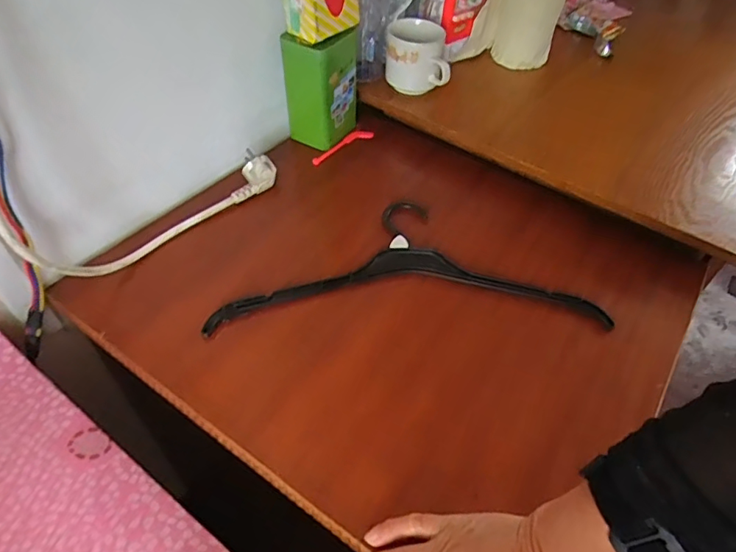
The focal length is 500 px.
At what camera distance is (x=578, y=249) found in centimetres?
60.4

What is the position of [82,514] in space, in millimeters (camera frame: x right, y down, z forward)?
(-224, 189, 415)

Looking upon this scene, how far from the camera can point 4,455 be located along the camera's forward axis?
44.7 cm

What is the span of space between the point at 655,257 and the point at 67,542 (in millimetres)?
659

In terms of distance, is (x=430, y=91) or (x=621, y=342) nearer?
(x=621, y=342)

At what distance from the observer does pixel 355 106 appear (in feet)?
2.310

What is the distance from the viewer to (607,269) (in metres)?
0.583

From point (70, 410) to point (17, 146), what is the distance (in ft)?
0.770

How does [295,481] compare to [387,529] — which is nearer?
[387,529]

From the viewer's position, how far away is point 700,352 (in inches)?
52.18

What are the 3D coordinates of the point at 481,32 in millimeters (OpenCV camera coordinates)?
(176, -375, 759)

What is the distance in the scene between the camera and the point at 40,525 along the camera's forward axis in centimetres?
40.8

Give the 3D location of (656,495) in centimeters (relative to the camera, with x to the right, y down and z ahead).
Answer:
(16.2, 12.3, 27.0)

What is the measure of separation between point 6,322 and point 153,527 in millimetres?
247

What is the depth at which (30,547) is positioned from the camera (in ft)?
1.305

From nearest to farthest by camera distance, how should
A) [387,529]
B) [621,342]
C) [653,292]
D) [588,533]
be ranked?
[588,533] < [387,529] < [621,342] < [653,292]

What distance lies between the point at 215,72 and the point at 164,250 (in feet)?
0.722

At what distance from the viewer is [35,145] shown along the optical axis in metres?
0.455

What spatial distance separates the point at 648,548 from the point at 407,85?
2.003 ft

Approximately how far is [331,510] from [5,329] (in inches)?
14.09

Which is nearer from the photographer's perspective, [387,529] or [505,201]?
[387,529]

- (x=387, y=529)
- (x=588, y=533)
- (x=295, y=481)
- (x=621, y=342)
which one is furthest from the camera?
(x=621, y=342)

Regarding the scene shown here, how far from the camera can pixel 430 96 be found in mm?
674
